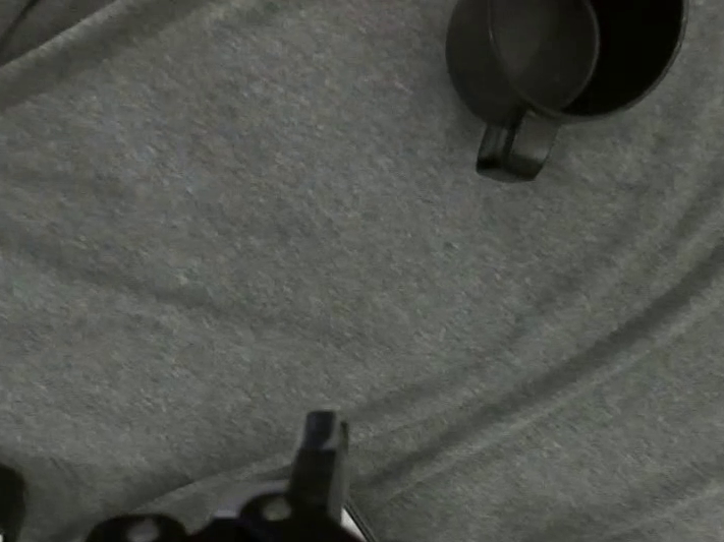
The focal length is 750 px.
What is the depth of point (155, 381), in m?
0.411
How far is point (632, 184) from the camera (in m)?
0.427
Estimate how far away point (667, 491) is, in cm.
47.5
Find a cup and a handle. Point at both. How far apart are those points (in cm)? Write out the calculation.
Cup: at (560, 56), depth: about 38.9 cm
Handle: at (510, 156), depth: about 33.0 cm
Offset in the image plane: about 7.6 cm
Depth offset = 38.9 - 33.0 = 5.9 cm
Straight-line distance = sqrt(offset in the image plane^2 + depth offset^2) = sqrt(7.6^2 + 5.9^2) = 9.6 cm
